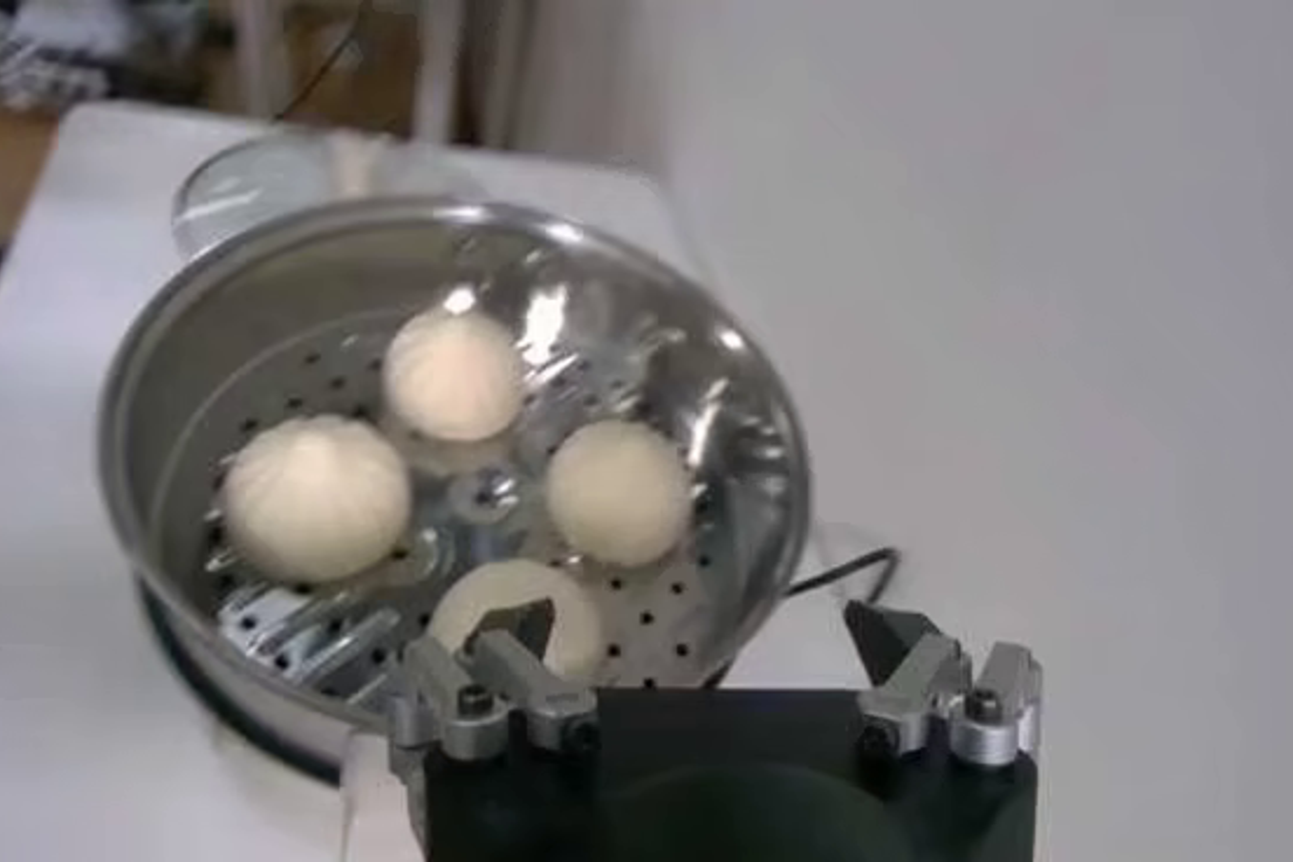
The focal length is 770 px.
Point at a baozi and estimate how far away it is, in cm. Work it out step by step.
Position in the image: (317, 495)
Endpoints: (292, 419), (338, 579)
Span in pixels = √((338 − 292)² + (579 − 419)²) = 166 px
Actual span ≈ 7.3 cm
Depth = focal length × actual span / span in pixels = 770 × 7.3 / 166 = 33.9 cm
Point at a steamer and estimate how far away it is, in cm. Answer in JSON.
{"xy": [144, 375], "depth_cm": 31.0}
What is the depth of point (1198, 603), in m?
0.35
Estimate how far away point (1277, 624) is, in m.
0.32
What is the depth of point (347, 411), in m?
0.40
